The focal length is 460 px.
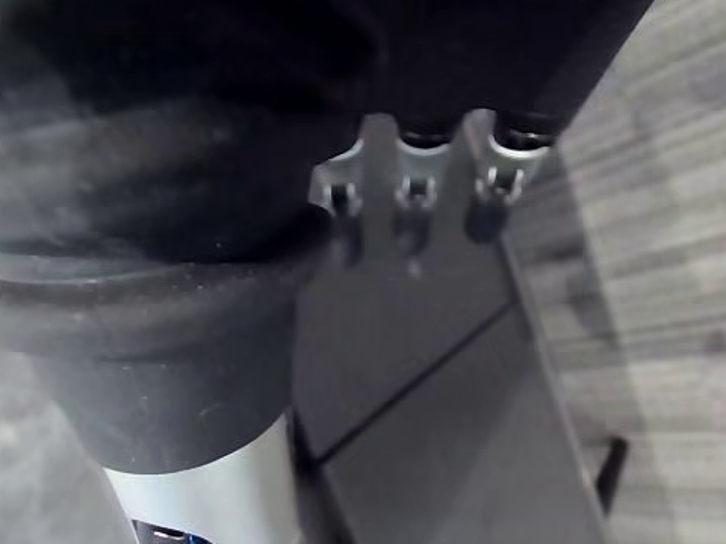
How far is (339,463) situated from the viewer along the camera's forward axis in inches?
10.76

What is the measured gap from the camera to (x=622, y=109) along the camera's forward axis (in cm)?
56.2

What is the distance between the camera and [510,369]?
17.00 inches

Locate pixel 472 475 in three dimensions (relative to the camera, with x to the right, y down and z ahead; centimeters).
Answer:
(8.8, 16.5, 35.9)

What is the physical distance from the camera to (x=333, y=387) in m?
0.282

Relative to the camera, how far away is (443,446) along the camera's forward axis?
1.122 feet

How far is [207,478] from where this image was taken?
65 mm

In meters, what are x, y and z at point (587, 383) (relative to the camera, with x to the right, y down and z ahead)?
(0.348, 0.172, 0.690)

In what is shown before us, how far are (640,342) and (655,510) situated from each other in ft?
0.953

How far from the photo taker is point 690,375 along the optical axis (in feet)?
1.980

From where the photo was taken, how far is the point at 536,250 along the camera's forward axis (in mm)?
681

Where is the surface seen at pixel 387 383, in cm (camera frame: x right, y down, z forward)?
(1.7, 7.8, 31.5)

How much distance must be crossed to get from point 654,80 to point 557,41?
57.8 cm

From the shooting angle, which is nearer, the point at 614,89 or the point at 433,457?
the point at 433,457

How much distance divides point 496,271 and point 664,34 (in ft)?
1.112

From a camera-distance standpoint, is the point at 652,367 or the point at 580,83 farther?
the point at 652,367

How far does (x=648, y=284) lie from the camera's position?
60.4 cm

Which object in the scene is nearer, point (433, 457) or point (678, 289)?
point (433, 457)

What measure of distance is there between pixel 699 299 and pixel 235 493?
0.676 meters

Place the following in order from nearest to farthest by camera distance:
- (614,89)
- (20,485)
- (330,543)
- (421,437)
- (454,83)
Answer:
(454,83)
(20,485)
(330,543)
(421,437)
(614,89)

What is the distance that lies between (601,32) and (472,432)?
345 mm

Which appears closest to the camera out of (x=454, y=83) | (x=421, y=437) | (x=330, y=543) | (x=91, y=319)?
(x=91, y=319)

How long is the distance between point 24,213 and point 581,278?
2.303 ft
